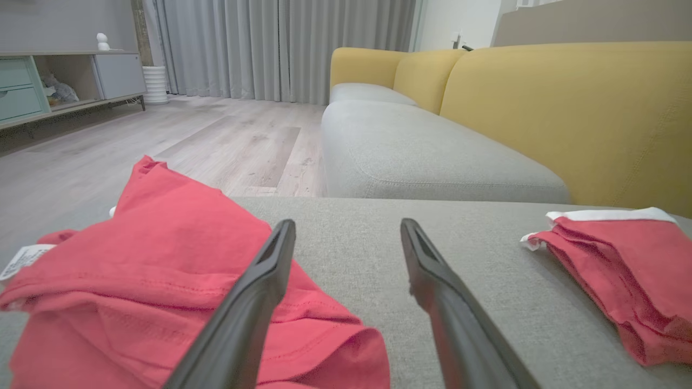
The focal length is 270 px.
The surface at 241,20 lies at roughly 291.7 cm from the camera.
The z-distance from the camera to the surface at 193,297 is 13.2 cm.
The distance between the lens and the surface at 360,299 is 20.3 cm.
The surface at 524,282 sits 23.3 cm from the camera.
